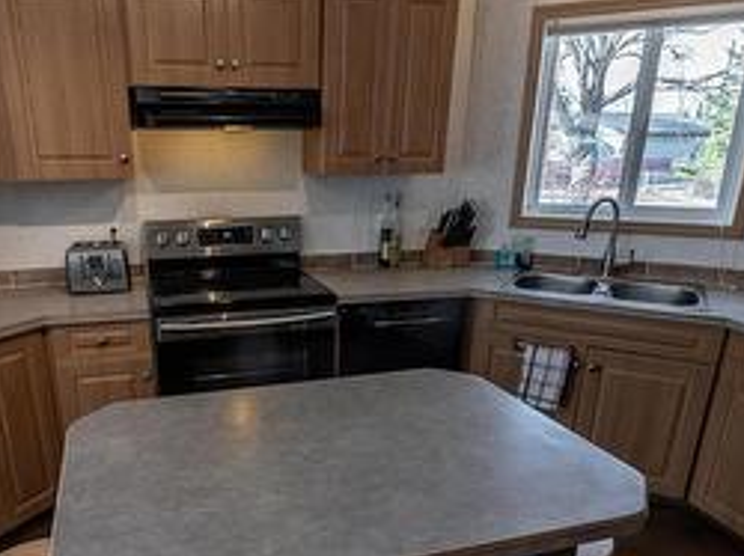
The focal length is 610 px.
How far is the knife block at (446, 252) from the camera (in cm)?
335.9
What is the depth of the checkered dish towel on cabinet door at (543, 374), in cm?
278.1
